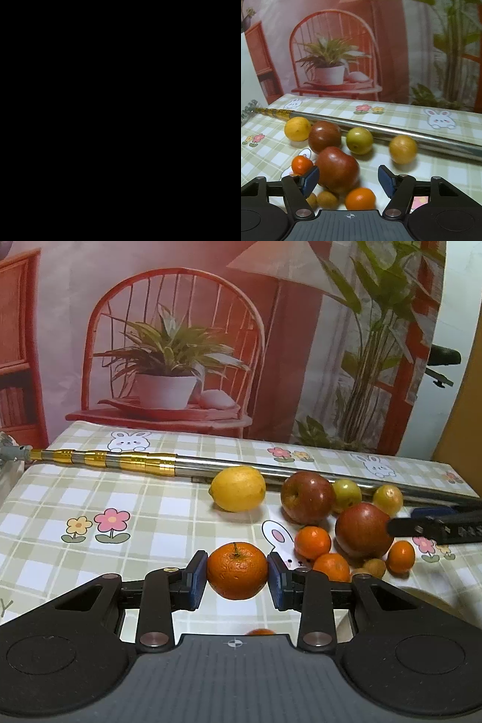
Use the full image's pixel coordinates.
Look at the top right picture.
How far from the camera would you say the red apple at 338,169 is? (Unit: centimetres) About 18.5 centimetres.
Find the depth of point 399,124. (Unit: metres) About 0.331 metres.
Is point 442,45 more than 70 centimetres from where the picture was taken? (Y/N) N.
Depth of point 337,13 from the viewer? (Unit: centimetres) About 47.0 centimetres.
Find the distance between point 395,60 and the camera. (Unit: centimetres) About 52.9 centimetres.
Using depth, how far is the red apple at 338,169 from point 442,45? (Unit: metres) About 0.517 metres.
